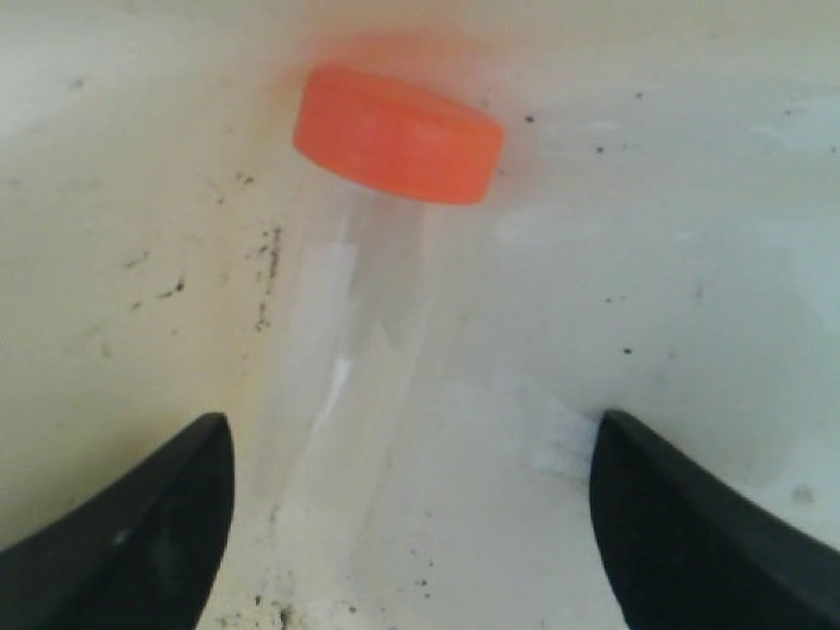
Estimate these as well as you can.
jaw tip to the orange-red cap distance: 60 millimetres
